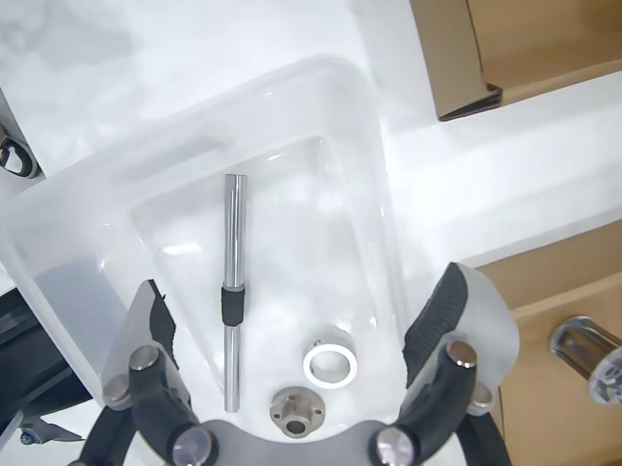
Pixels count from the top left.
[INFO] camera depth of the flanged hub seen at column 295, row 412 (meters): 0.255
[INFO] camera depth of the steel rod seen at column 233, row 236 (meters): 0.225
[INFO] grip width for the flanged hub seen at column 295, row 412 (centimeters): 4.7
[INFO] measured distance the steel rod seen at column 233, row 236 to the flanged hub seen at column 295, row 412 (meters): 0.176
